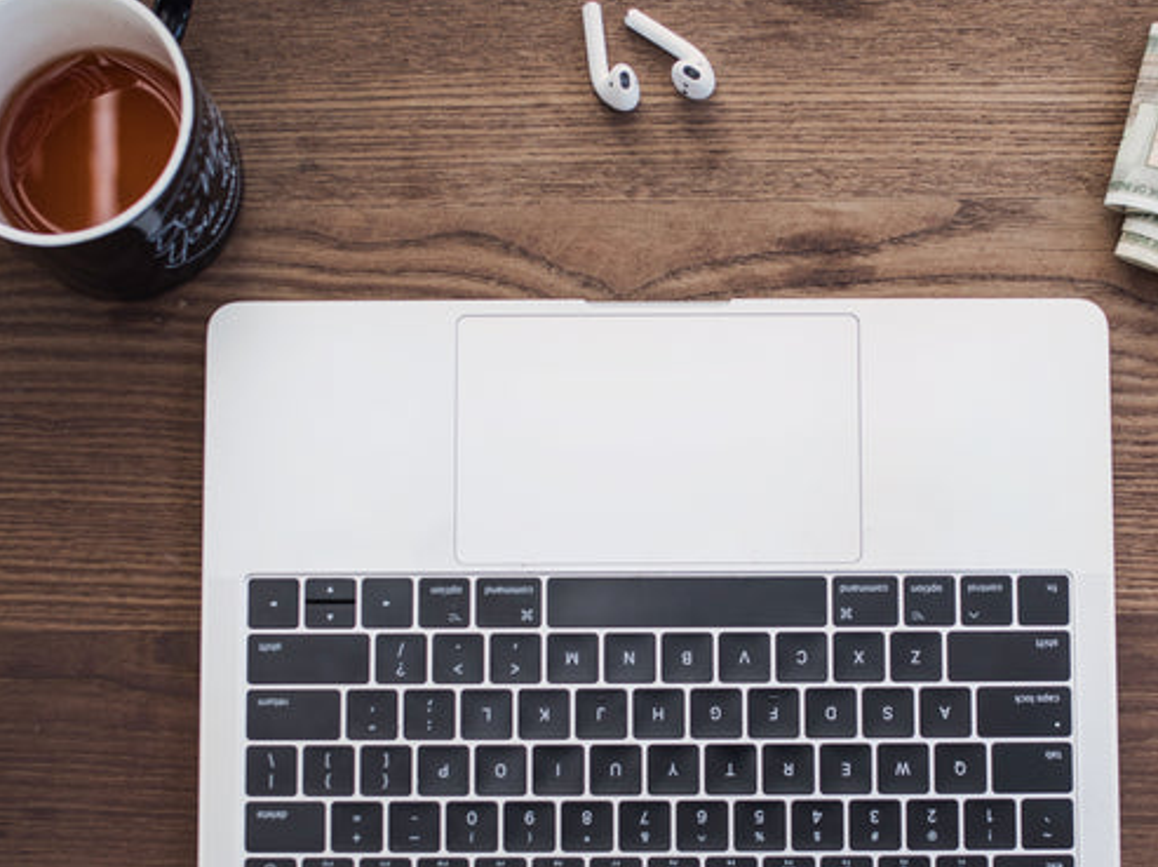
What's the depth of the laptop keyboard near (661, 729) in this frame? Use centimeters. Approx. 57.7 centimeters
Tell me how far into the scene the silver laptop near (654, 724) sits, measured from the camera. Use centimeters. Approx. 57.7 centimeters
What's the depth to the spacebar key near (687, 600)? Use centimeters. Approx. 58.1 centimeters
